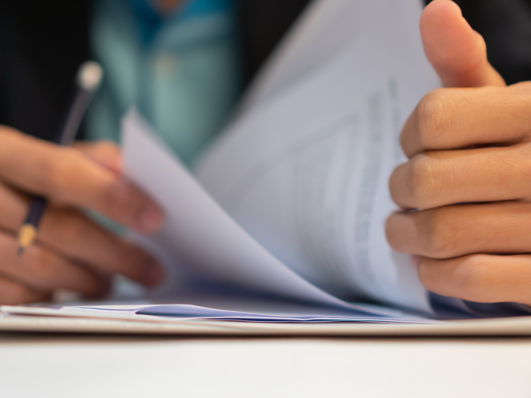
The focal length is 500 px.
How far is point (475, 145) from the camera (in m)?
0.15
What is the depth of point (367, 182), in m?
0.17
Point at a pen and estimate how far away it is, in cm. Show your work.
Position in the image: (63, 139)
Edges: (19, 253), (95, 62)
Span in the image = √((95 − 19)² + (253 − 62)²) = 206 px
Physical span ≈ 9.5 cm
Depth = focal length × physical span / span in the image = 500 × 9.5 / 206 = 23.1 cm
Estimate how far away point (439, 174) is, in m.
0.14
